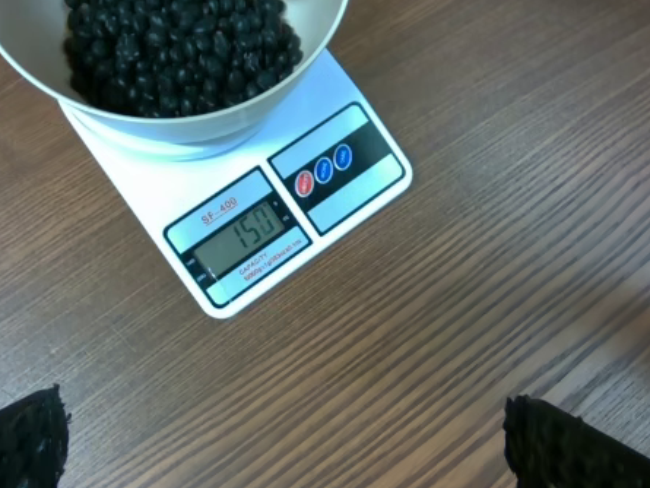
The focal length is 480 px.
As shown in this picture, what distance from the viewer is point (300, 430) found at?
0.274 metres

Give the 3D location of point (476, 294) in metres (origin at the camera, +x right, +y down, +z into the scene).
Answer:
(0.095, 0.032, 0.304)

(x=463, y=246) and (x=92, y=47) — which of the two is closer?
(x=92, y=47)

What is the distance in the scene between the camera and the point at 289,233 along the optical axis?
27.5 centimetres

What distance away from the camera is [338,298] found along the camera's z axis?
0.291 m

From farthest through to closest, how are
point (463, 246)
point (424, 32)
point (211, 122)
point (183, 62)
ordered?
1. point (424, 32)
2. point (463, 246)
3. point (183, 62)
4. point (211, 122)

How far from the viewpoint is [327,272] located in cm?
29.2

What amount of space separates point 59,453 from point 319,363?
201 mm

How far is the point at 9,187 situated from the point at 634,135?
41.2 centimetres

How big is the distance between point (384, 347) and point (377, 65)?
0.607 ft

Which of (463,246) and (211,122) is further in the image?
(463,246)

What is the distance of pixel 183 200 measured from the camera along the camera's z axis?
0.264m

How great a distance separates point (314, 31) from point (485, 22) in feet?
0.551

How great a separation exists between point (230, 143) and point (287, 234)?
6.0 centimetres

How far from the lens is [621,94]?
0.344 metres

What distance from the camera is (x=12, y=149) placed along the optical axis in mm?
277

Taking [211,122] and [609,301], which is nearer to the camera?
[211,122]

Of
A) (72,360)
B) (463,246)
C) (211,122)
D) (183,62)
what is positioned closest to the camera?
(211,122)

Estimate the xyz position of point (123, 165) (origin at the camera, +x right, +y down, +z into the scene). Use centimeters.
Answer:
(-11.4, -4.4, 26.3)

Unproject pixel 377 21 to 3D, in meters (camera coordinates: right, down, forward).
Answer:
(0.036, -0.152, 0.327)

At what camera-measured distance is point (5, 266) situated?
0.265 m

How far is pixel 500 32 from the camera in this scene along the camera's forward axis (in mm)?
339

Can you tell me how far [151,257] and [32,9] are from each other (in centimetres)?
14.0
